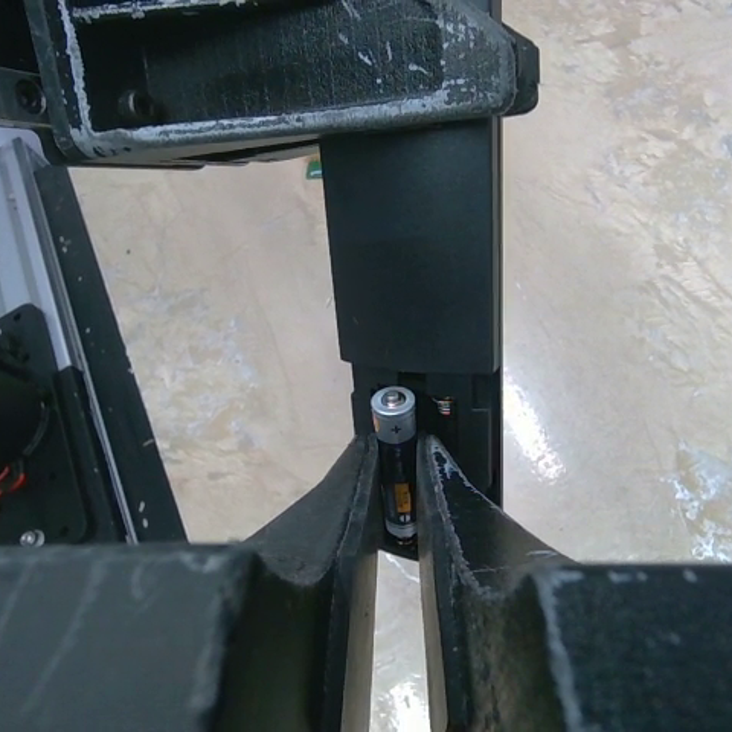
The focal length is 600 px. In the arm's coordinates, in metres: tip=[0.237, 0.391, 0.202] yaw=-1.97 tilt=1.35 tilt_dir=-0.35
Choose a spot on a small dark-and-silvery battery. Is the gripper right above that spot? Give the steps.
Small dark-and-silvery battery: at (394, 404)
Going straight down, the gripper lands at: (398, 447)
Error right in the image ≈ 0.004 m
Error up in the image ≈ 0.004 m
Image right, in the arm's axes = (cos(yaw), sin(yaw)) = (cos(-1.97), sin(-1.97)) = (-0.389, -0.921)
Image up, in the arm's axes = (-sin(yaw), cos(yaw)) = (0.921, -0.389)
Move = error right × image right + error up × image up = 0.004 × (-0.389, -0.921) + 0.004 × (0.921, -0.389) = (0.002, -0.005) m
Goal = tip + move = (0.237, 0.391) + (0.002, -0.005) = (0.239, 0.386) m
Distance to move = √(0.002² + (-0.005)²) = 0.005 m
Lined up (within 0.02 m)? 0.005 < 0.02, so yes
